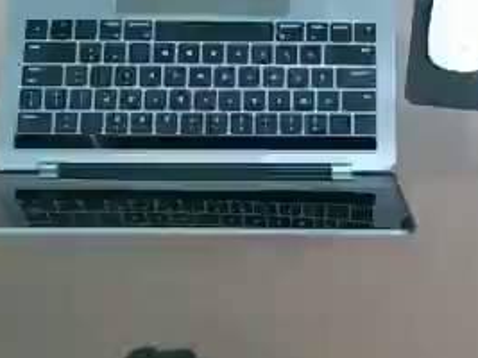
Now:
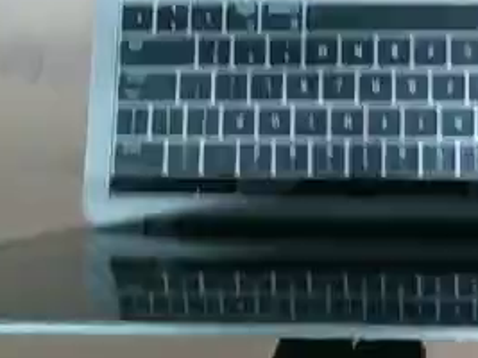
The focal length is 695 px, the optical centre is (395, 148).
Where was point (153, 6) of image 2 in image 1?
[48, 22]
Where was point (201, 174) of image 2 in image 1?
[78, 133]
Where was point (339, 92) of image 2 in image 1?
[175, 80]
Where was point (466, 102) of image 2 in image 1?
[260, 87]
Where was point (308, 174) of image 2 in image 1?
[153, 133]
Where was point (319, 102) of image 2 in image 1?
[161, 87]
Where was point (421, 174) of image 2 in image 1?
[229, 133]
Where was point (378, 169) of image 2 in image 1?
[200, 130]
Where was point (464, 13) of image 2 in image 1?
[261, 29]
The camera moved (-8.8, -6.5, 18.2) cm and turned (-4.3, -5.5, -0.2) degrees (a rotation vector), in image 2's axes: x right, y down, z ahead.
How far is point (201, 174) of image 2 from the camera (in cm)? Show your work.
Same point in image 1: (78, 133)
Lens distortion: small
Without the rotation = (78, 133) rotated by (4.3, 5.5, 0.2) degrees = (154, 81)
Shift in y = 81 - 174 = -93 px
Pixels from centre = 81 - 148 = -67 px
Depth = (focal length · move down - pixels from centre · move ahead) / shift = (695 · (-6.5) - (-67) · 18.2) / (-93) = (-4517.5 - (-1219.4)) / (-93) = -3298.1 / (-93) = 35.5 cm
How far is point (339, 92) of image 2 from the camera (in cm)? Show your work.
Same point in image 1: (175, 80)
Lens distortion: small
Without the rotation = (175, 80) rotated by (4.3, 5.5, 0.2) degrees = (245, 29)
Shift in x = 245 - 339 = -94 px
Pixels from centre = 245 - 395 = -150 px
Depth = (focal length · move right - pixels from centre · move ahead) / shift = (695 · (-8.8) - (-150) · 18.2) / (-94) = (-6116 - (-2730)) / (-94) = -3386 / (-94) = 36.0 cm
